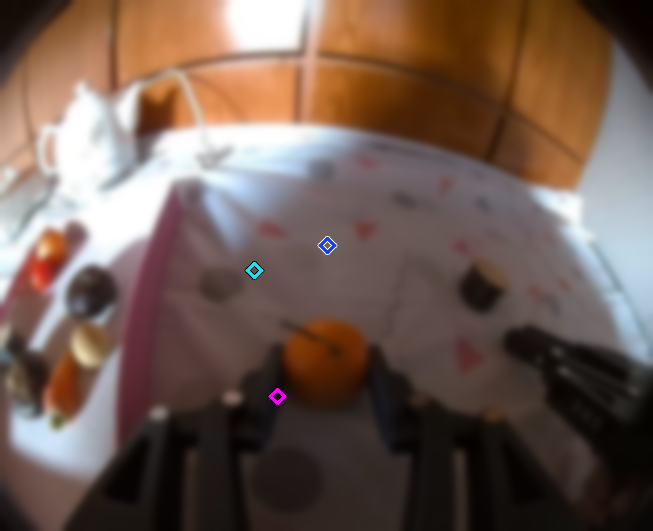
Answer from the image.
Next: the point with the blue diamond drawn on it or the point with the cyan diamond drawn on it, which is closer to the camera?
The point with the cyan diamond drawn on it.

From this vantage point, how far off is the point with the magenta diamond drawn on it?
9.3cm.

